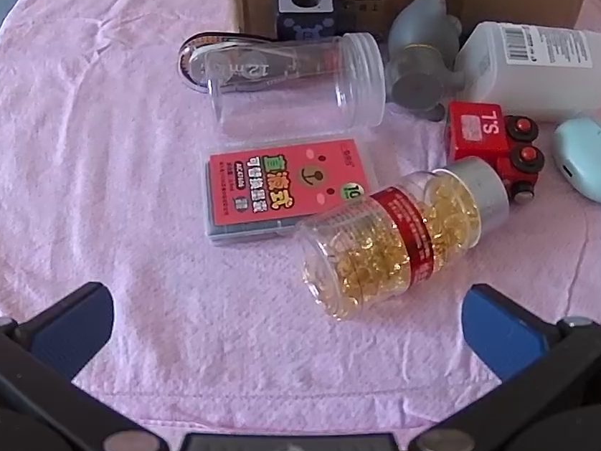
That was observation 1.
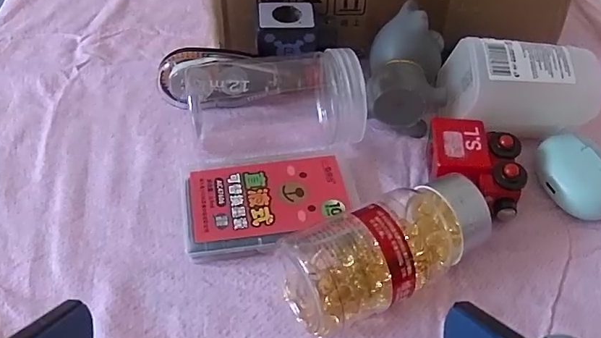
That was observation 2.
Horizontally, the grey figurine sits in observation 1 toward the right.
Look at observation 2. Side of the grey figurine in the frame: right.
